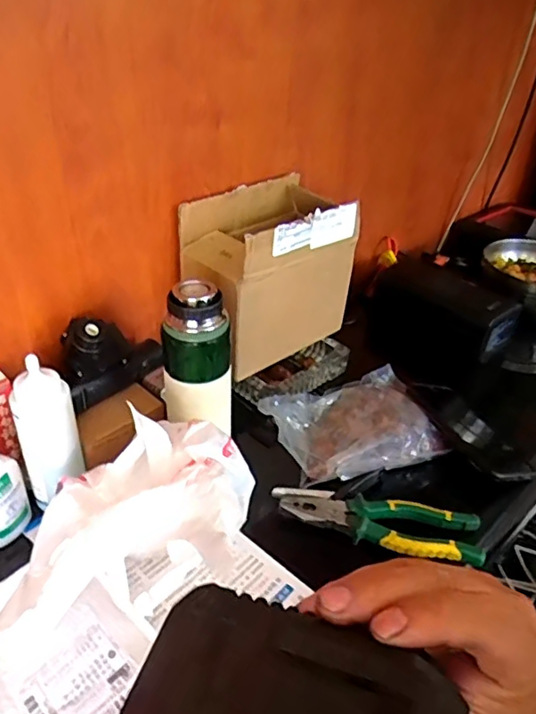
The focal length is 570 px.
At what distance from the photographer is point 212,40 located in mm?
583

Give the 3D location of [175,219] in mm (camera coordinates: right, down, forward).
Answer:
(-102, -152, 630)

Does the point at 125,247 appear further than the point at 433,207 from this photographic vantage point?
No

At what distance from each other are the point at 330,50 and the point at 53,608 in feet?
2.299

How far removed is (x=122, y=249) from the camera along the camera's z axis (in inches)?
23.77

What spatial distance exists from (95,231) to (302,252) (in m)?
0.220

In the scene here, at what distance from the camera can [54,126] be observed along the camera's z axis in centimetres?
51.0

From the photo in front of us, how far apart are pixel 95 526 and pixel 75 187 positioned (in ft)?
1.066

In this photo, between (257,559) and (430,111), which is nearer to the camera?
(257,559)

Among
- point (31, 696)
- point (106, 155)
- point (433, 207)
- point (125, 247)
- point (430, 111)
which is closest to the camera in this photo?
point (31, 696)

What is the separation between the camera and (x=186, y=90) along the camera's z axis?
583mm

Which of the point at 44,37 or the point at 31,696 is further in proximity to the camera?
the point at 44,37

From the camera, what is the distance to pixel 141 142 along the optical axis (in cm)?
56.9

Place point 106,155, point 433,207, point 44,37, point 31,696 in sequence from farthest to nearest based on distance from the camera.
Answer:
point 433,207 → point 106,155 → point 44,37 → point 31,696

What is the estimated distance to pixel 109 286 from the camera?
0.612 m

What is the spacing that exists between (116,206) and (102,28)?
0.514 ft

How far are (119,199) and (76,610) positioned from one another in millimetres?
382

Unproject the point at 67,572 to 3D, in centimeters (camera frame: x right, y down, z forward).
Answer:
(-13.4, 14.4, 38.1)

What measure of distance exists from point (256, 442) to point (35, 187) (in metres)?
0.380

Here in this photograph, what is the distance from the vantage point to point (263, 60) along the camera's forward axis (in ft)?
2.113

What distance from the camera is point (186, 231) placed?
639 millimetres

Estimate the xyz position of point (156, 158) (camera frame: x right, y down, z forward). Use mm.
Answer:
(-116, -206, 589)

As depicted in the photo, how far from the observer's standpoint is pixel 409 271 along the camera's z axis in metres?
0.814
